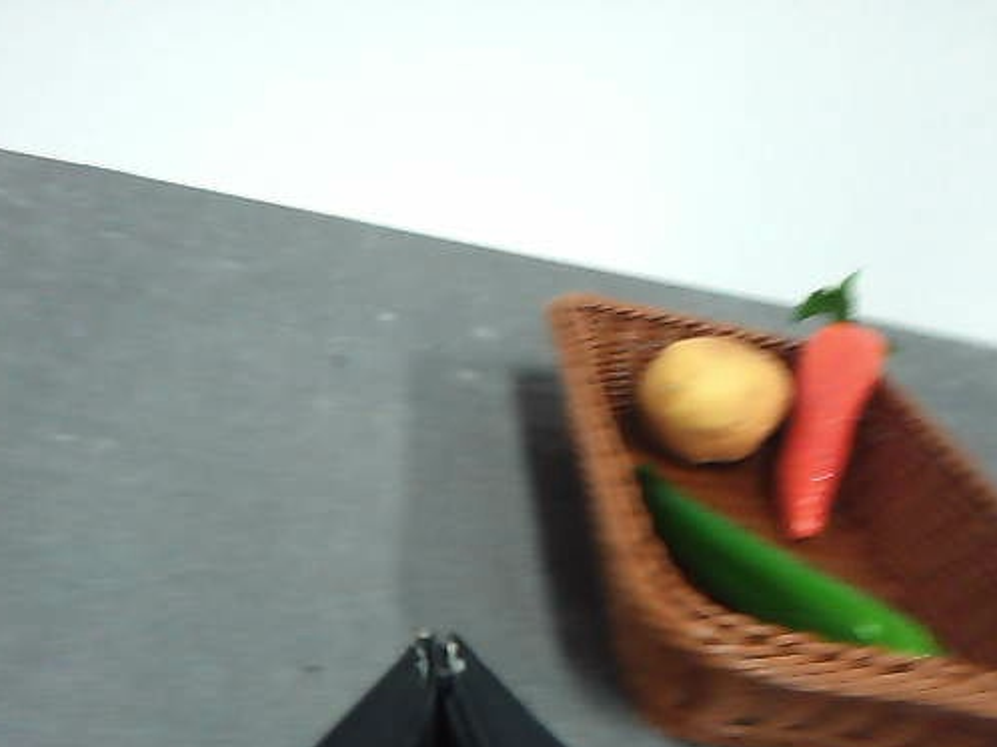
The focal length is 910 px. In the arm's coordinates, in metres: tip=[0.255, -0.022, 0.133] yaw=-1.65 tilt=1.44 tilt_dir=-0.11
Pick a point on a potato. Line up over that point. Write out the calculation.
Potato: at (717, 397)
Where the gripper would land: below the image
Offset right in the image ≈ 0.148 m
Offset up in the image ≈ 0.300 m
Image right, in the arm's axes = (cos(yaw), sin(yaw)) = (cos(-1.65), sin(-1.65)) = (-0.079, -0.997)
Image up, in the arm's axes = (-sin(yaw), cos(yaw)) = (0.997, -0.079)
Move = offset right × image right + offset up × image up = 0.148 × (-0.079, -0.997) + 0.300 × (0.997, -0.079) = (0.287, -0.171) m
Goal = tip + move = (0.255, -0.022) + (0.287, -0.171) = (0.542, -0.193) m
Distance to move = √(0.287² + (-0.171)²) = 0.334 m
Lined up before the move (within 0.02 m)? 0.334 ≥ 0.02, so no
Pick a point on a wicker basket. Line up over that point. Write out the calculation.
Wicker basket: at (787, 691)
Where the gripper would land: below the image
Offset right in the image ≈ 0.125 m
Offset up in the image ≈ 0.108 m
Image right, in the arm's axes = (cos(yaw), sin(yaw)) = (cos(-1.65), sin(-1.65)) = (-0.079, -0.997)
Image up, in the arm's axes = (-sin(yaw), cos(yaw)) = (0.997, -0.079)
Move = offset right × image right + offset up × image up = 0.125 × (-0.079, -0.997) + 0.108 × (0.997, -0.079) = (0.098, -0.133) m
Goal = tip + move = (0.255, -0.022) + (0.098, -0.133) = (0.353, -0.155) m
Distance to move = √(0.098² + (-0.133)²) = 0.165 m
Lined up before the move (within 0.02 m)? 0.165 ≥ 0.02, so no
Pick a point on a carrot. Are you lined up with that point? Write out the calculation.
Carrot: at (823, 423)
Where the gripper would land: below the image
Offset right in the image ≈ 0.208 m
Offset up in the image ≈ 0.309 m
Image right, in the arm's axes = (cos(yaw), sin(yaw)) = (cos(-1.65), sin(-1.65)) = (-0.079, -0.997)
Image up, in the arm's axes = (-sin(yaw), cos(yaw)) = (0.997, -0.079)
Move = offset right × image right + offset up × image up = 0.208 × (-0.079, -0.997) + 0.309 × (0.997, -0.079) = (0.292, -0.232) m
Goal = tip + move = (0.255, -0.022) + (0.292, -0.232) = (0.547, -0.254) m
Distance to move = √(0.292² + (-0.232)²) = 0.373 m
Lined up (within 0.02 m)? 0.373 ≥ 0.02, so no
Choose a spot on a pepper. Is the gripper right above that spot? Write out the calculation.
Pepper: at (777, 579)
Where the gripper would land: below the image
Offset right in the image ≈ 0.151 m
Offset up in the image ≈ 0.186 m
Image right, in the arm's axes = (cos(yaw), sin(yaw)) = (cos(-1.65), sin(-1.65)) = (-0.079, -0.997)
Image up, in the arm's axes = (-sin(yaw), cos(yaw)) = (0.997, -0.079)
Move = offset right × image right + offset up × image up = 0.151 × (-0.079, -0.997) + 0.186 × (0.997, -0.079) = (0.174, -0.165) m
Goal = tip + move = (0.255, -0.022) + (0.174, -0.165) = (0.429, -0.187) m
Distance to move = √(0.174² + (-0.165)²) = 0.240 m
Lined up (within 0.02 m)? 0.240 ≥ 0.02, so no
